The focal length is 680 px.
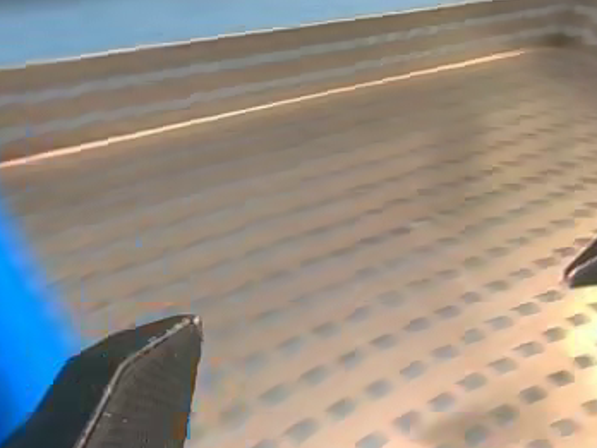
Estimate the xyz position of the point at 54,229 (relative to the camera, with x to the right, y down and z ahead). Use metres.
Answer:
(-0.091, 0.002, 0.262)

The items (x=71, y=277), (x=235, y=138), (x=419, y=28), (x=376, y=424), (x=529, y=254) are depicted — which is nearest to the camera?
(x=376, y=424)

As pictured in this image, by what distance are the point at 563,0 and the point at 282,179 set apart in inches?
9.75

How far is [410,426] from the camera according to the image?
8.04 inches

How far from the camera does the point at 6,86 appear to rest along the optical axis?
27.6 cm

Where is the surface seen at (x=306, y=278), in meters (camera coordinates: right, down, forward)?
(0.003, 0.021, 0.252)

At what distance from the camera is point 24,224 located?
0.863 ft

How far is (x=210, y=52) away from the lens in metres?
0.313

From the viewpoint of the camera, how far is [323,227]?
0.276 m

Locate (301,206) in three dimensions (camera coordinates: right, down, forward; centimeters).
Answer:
(0.2, -0.7, 28.5)

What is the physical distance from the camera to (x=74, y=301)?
234 millimetres

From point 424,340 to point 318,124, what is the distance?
0.141m

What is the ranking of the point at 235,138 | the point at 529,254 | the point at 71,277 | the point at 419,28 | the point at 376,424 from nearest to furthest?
the point at 376,424 < the point at 71,277 < the point at 529,254 < the point at 235,138 < the point at 419,28

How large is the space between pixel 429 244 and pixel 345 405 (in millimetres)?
91

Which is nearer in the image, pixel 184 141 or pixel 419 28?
pixel 184 141

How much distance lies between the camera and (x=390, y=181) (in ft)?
1.004

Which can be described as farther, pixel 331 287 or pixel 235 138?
pixel 235 138

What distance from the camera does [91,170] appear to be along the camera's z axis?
0.291 metres

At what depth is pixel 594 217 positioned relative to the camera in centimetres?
30.4

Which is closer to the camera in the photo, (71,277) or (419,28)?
(71,277)

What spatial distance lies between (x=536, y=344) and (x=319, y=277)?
8.3 centimetres

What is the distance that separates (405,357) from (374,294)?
1.21 inches

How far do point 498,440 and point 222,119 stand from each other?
7.81 inches
